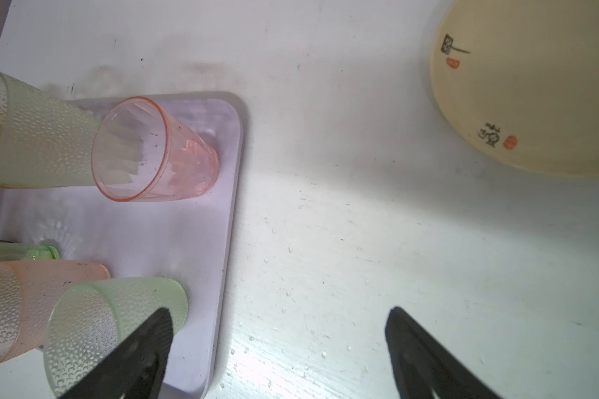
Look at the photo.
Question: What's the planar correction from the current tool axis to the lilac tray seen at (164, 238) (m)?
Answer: Left by 0.118 m, then down by 0.073 m

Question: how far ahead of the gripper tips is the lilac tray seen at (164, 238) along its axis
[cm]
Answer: ~13.6 cm

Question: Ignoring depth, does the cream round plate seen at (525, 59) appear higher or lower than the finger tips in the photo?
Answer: Higher

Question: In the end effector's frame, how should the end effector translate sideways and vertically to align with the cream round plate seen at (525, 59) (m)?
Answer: Right by 0.177 m, then up by 0.085 m

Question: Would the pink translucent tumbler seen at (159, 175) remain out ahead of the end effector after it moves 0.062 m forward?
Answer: Yes

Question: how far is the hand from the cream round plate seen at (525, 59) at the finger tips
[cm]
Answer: ~23.3 cm

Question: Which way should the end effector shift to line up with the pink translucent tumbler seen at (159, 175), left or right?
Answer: Left

